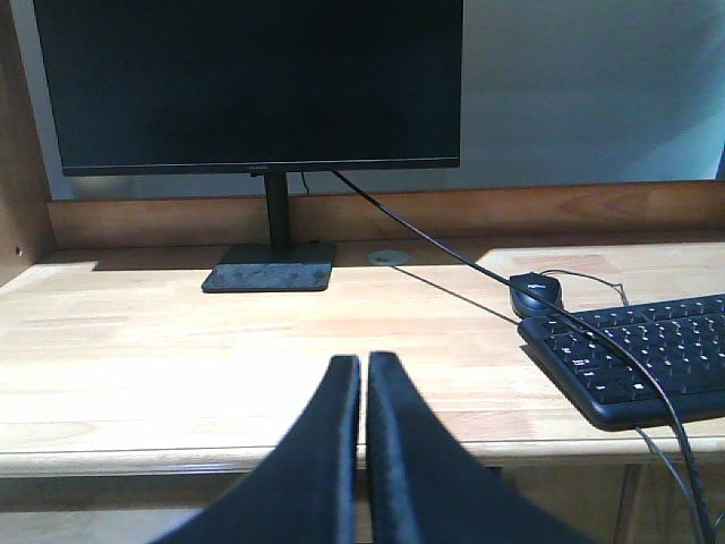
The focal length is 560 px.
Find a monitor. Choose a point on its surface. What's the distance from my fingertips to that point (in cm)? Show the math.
Where the fingertips would meet: pixel (363, 392), depth ≈ 12.0 cm
Monitor: pixel (250, 85), depth ≈ 72.3 cm
Forward = object depth - fingertip depth = 72.3 - 12.0 = 60.3 cm
Right of the fingertips ≈ -14.5 cm
Down from the fingertips ≈ -24.5 cm
Straight-line distance = √(forward² + right² + down²) = √(60.3² + (-14.5)² + (-24.5)²) = 66.7 cm
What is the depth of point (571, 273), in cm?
79.5
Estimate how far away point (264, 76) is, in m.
0.720
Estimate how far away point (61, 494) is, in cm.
49.6
